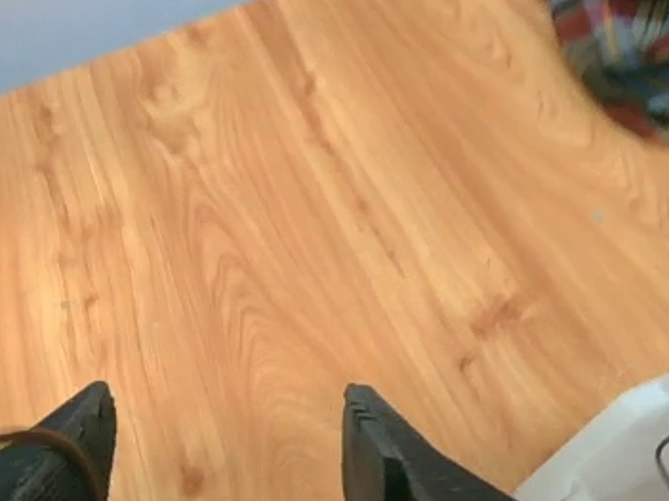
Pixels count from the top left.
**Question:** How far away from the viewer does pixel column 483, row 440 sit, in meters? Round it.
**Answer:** It's about 0.37 m away.

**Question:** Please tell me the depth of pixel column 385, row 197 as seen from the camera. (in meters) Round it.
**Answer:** Roughly 0.47 m.

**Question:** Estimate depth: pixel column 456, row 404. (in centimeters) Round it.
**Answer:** Approximately 39 cm.

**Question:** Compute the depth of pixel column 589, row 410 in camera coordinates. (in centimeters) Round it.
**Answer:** I'd say 38 cm.

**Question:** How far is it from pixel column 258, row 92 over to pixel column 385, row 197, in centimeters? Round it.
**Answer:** That's roughly 13 cm.

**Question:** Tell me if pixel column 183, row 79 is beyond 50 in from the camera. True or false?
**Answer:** False

